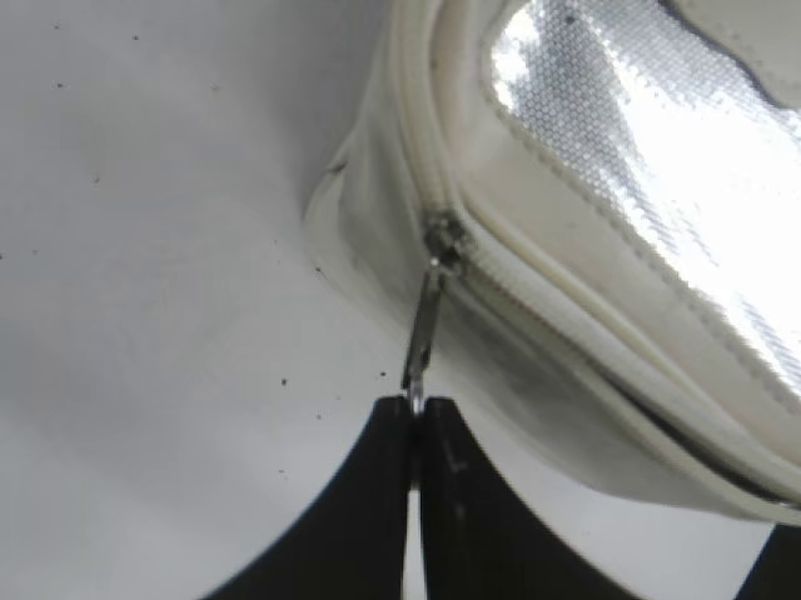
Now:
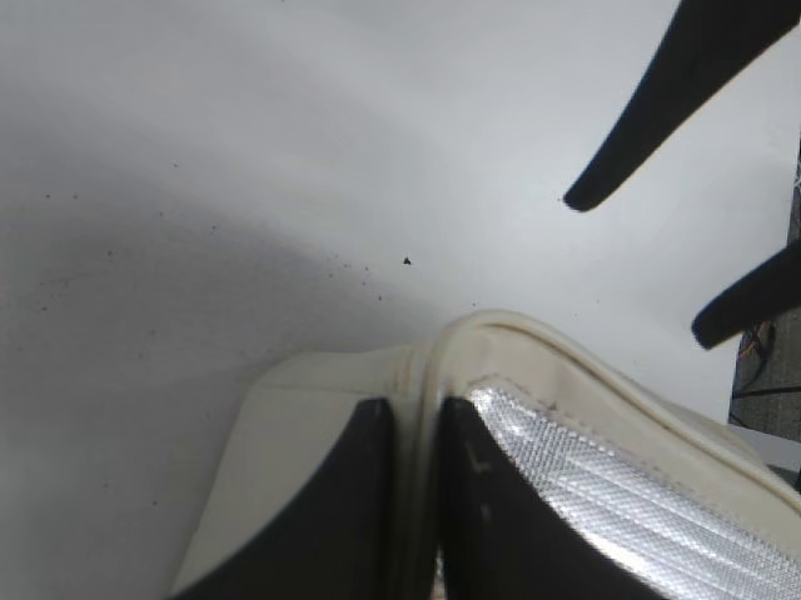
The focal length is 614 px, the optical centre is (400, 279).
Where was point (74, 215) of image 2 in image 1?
out of view
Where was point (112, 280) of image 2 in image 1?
out of view
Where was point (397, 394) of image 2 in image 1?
moved
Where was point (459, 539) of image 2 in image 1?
on the gripper
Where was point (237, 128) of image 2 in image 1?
out of view
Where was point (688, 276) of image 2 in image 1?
out of view
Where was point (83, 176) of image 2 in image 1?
out of view
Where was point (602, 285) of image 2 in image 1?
out of view
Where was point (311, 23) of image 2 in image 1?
out of view
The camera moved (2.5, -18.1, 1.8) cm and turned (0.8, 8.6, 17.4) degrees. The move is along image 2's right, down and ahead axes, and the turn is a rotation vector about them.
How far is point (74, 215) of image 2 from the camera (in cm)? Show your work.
In image 1: out of view, so can't triangulate
Depth by eye ≈ 23.0 cm
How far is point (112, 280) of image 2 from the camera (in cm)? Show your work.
In image 1: out of view, so can't triangulate
Depth by eye ≈ 23.1 cm
